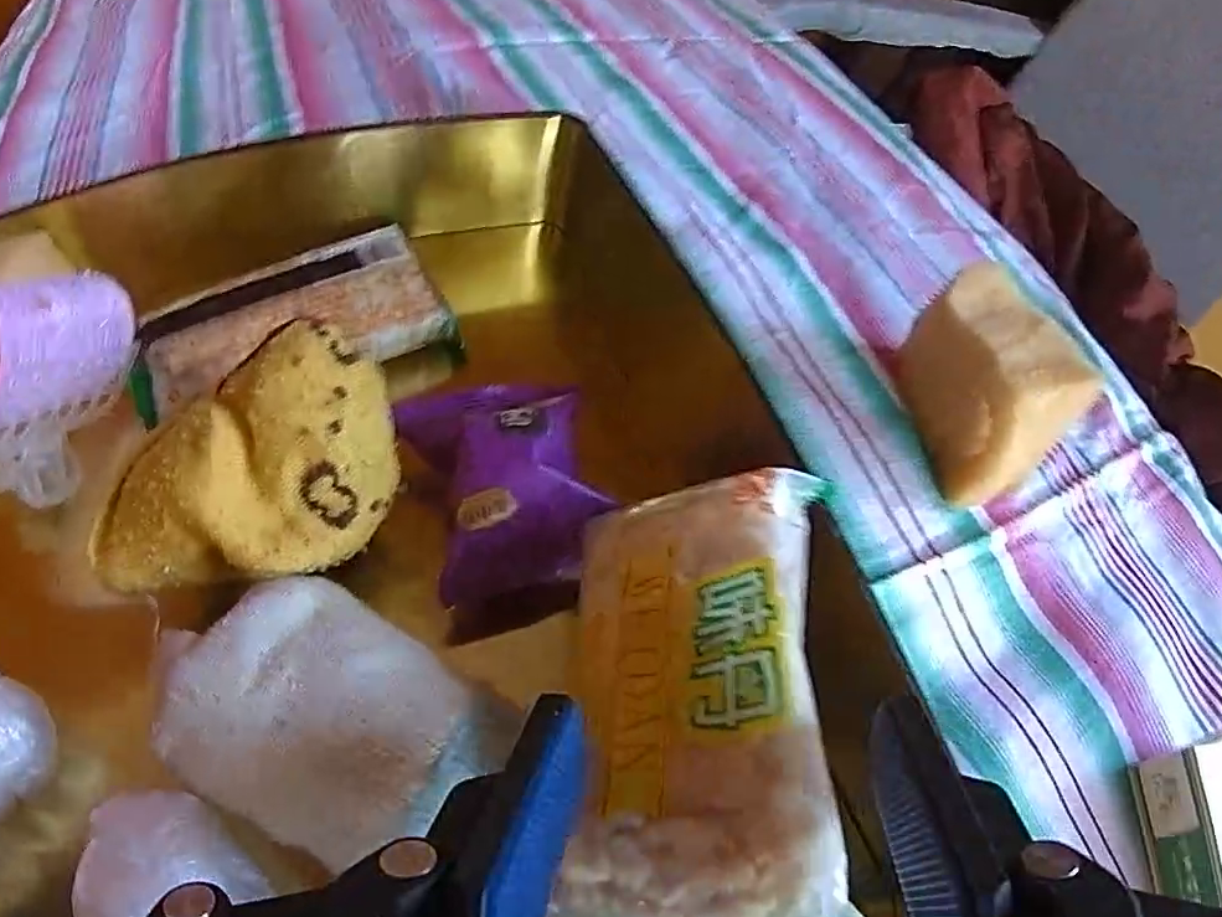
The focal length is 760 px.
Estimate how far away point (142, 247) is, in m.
0.194
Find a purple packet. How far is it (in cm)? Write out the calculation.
Position in the image: (519, 503)
Edge pixels: (506, 405), (533, 586)
Size in pixels = sqrt((533 - 506)^2 + (586 - 405)^2) = 183 px
Physical size ≈ 4.6 cm
Depth = focal length * physical size / size in pixels = 760 * 4.6 / 183 = 19.1 cm
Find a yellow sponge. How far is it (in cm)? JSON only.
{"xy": [994, 380], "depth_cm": 22.2}
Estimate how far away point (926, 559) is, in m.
0.240
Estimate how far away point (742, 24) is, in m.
0.449
